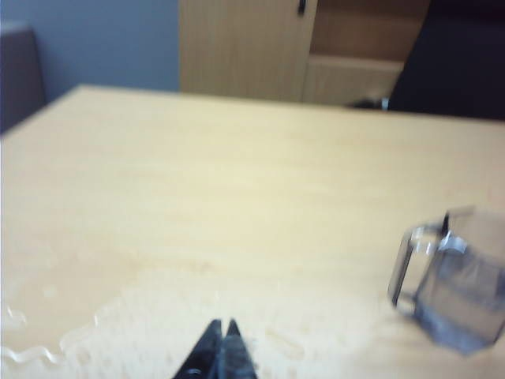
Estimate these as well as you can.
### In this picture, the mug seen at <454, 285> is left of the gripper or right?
right

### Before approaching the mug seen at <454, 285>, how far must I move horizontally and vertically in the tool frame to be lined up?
right by 0.157 m, down by 0.117 m

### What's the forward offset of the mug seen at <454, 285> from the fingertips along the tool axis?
0.142 m

